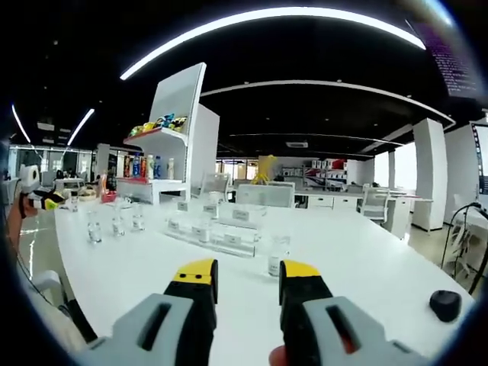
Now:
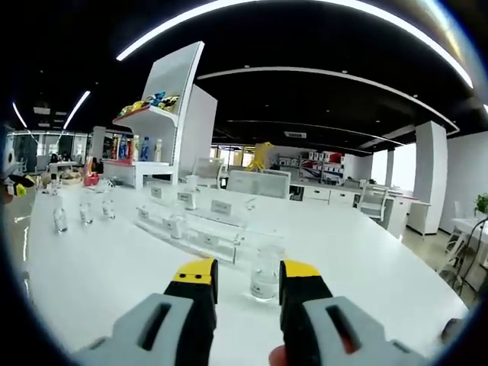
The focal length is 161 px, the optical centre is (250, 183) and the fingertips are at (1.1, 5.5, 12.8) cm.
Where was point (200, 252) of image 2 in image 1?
[227, 250]
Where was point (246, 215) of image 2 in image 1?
[261, 220]
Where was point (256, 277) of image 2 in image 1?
[273, 262]
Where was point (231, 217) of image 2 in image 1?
[249, 222]
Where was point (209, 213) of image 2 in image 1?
[231, 219]
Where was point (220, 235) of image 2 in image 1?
[242, 235]
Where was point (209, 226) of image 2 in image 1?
[232, 230]
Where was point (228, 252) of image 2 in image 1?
[249, 248]
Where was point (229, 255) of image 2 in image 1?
[250, 250]
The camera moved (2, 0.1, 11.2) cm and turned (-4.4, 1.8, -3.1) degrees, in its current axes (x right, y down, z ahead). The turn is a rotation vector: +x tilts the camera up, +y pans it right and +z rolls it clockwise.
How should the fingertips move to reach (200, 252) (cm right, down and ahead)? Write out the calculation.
Match in image 1: (227, 250)
Lens distortion: too large to triangulate
Depth by eye ≈ 31.5 cm
Right of the camera ≈ -10.8 cm
Down from the camera ≈ 15.0 cm
Offset = (right, down, depth) - fingertips = (-10.8, 15.0, 31.5) - (1.1, 5.5, 12.8) = (-11.9, 9.5, 18.7) cm
Is that point where the fingertips would close? no
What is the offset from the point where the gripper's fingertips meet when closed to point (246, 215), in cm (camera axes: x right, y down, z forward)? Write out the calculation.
Match in image 1: (261, 220)
Lens distortion: small
With the camera's turn undone = (261, 220) rotated by (4.4, -1.8, 3.1) degrees = (254, 208)
Parallax in x = 254 - 246 = 8 px, too small to triangulate
Depth by eye ≈ 34.8 cm
Right of the camera = (x - centre x) * depth / focal length = (246 - 250) * 34.8 / 161 = -0.9 cm
Down from the camera = (y - centre y) * depth / focal length = (215 - 183) * 34.8 / 161 = 6.9 cm
Offset = (right, down, depth) - fingertips = (-0.9, 6.9, 34.8) - (1.1, 5.5, 12.8) = (-2.0, 1.4, 22.0) cm
Is that point where the fingertips would close? no
